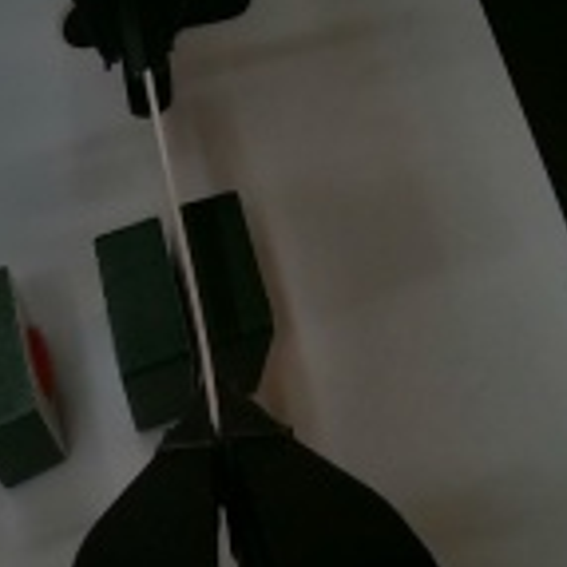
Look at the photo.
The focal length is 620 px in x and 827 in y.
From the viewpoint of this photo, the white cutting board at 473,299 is 23 cm away.
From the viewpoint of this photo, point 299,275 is 22 cm away.
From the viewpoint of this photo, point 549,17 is 28 cm away.
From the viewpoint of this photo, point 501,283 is 23 cm away.
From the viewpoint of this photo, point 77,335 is 21 cm away.
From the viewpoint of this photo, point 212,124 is 24 cm away.
